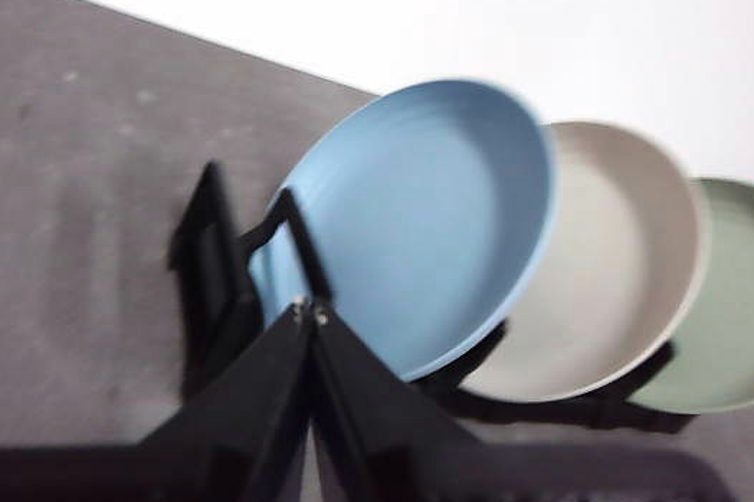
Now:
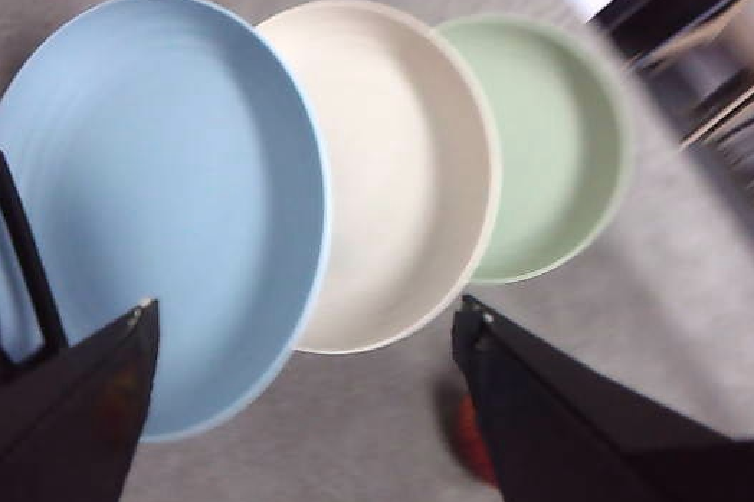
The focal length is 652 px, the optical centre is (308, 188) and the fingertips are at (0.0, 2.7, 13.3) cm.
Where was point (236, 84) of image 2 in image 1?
[477, 145]
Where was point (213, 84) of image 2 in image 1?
[457, 150]
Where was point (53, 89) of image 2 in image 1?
[326, 170]
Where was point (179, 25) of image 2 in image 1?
[438, 106]
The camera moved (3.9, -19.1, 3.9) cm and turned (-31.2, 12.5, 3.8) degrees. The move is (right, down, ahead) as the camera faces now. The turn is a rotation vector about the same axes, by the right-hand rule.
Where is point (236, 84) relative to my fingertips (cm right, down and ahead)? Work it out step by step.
Match in image 1: (477, 145)
Lens distortion: small
Corrected for the turn = (477, 145) rotated by (31.2, -12.5, -3.8) degrees = (330, -269)
Parallax in y = -269 - 84 = -353 px
Pixels from centre = -269 - 188 = -457 px
Depth = (focal length * move down - pixels from centre * move ahead) / parallax = (652 * (-19.1) - (-457) * 3.9) / (-353) = (-12453.2 - (-1782.3)) / (-353) = -10670.9 / (-353) = 30.2 cm
Right of the camera = (x - centre x) * depth / focal length = (236 - 308) * 30.2 / 652 = -3.3 cm
Down from the camera = (y - centre y) * depth / focal length = (84 - 188) * 30.2 / 652 = -4.8 cm
Offset = (right, down, depth) - fingertips = (-3.3, -4.8, 30.2) - (0.0, 2.7, 13.3) = (-3.3, -7.5, 16.9) cm
Is that point where the fingertips would close? no
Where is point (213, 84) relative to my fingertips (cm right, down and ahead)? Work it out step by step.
Match in image 1: (457, 150)
Lens distortion: small
Corrected for the turn = (457, 150) rotated by (31.2, -12.5, -3.8) degrees = (307, -262)
Parallax in y = -262 - 84 = -346 px
Pixels from centre = -262 - 188 = -450 px
Depth = (focal length * move down - pixels from centre * move ahead) / parallax = (652 * (-19.1) - (-450) * 3.9) / (-346) = (-12453.2 - (-1755)) / (-346) = -10698.2 / (-346) = 30.9 cm
Right of the camera = (x - centre x) * depth / focal length = (213 - 308) * 30.9 / 652 = -4.5 cm
Down from the camera = (y - centre y) * depth / focal length = (84 - 188) * 30.9 / 652 = -4.9 cm
Offset = (right, down, depth) - fingertips = (-4.5, -4.9, 30.9) - (0.0, 2.7, 13.3) = (-4.5, -7.6, 17.6) cm
Is that point where the fingertips would close? no
